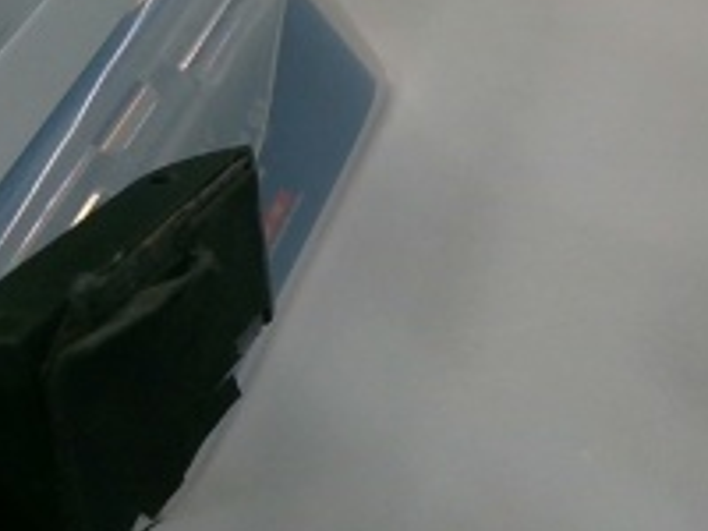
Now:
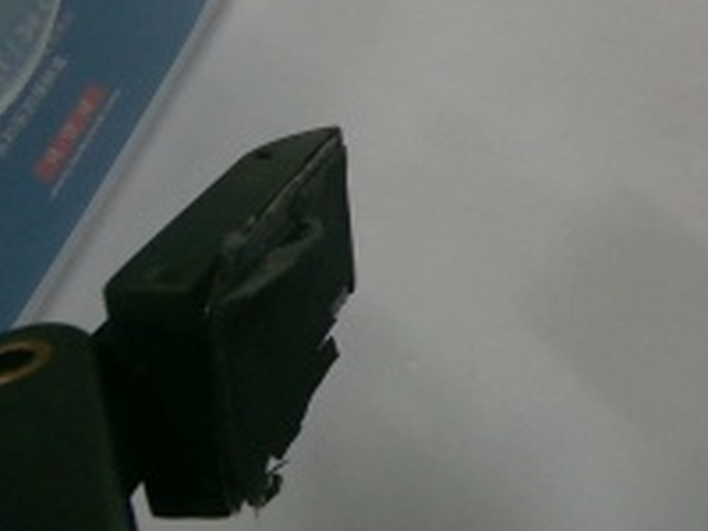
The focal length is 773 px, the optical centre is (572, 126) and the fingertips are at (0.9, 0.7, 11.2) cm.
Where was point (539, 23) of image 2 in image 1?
[675, 114]
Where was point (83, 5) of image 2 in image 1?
[279, 121]
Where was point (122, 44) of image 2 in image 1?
[305, 152]
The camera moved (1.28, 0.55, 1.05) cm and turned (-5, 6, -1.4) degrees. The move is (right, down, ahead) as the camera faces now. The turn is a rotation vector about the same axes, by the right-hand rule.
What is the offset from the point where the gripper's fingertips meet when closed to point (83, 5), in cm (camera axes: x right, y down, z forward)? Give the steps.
Same point in image 1: (279, 121)
Lens distortion: small
Corrected for the turn = (279, 121) rotated by (5, -6, 1.4) degrees = (182, 43)
Parallax in x = 182 − 83 = 99 px
Pixels from centre = 182 − 572 = -390 px
Depth = (focal length × move right − pixels from centre × move ahead) / parallax = (773 × 1.28 − (-390) × 1.05) / 99 = (989.44 − (-409.5)) / 99 = 1398.94 / 99 = 14.1 cm
Right of the camera = (x − centre x) × depth / focal length = (83 − 572) × 14.1 / 773 = -8.9 cm
Down from the camera = (y − centre y) × depth / focal length = (5 − 126) × 14.1 / 773 = -2.2 cm
From the fingertips = (right, down, depth) − fingertips = (-8.9, -2.2, 14.1) − (0.9, 0.7, 11.2) = (-9.8, -2.9, 2.9) cm
Between the fingers? no
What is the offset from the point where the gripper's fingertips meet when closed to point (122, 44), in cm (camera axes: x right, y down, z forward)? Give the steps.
Same point in image 1: (305, 152)
Lens distortion: small
Corrected for the turn = (305, 152) rotated by (5, -6, 1.4) degrees = (210, 76)
Parallax in x = 210 − 122 = 88 px
Pixels from centre = 210 − 572 = -362 px
Depth = (focal length × move right − pixels from centre × move ahead) / parallax = (773 × 1.28 − (-362) × 1.05) / 88 = (989.44 − (-380.1)) / 88 = 1369.54 / 88 = 15.6 cm
Right of the camera = (x − centre x) × depth / focal length = (122 − 572) × 15.6 / 773 = -9.1 cm
Down from the camera = (y − centre y) × depth / focal length = (44 − 126) × 15.6 / 773 = -1.7 cm
From the fingertips = (right, down, depth) − fingertips = (-9.1, -1.7, 15.6) − (0.9, 0.7, 11.2) = (-10.0, -2.4, 4.4) cm
Between the fingers? no
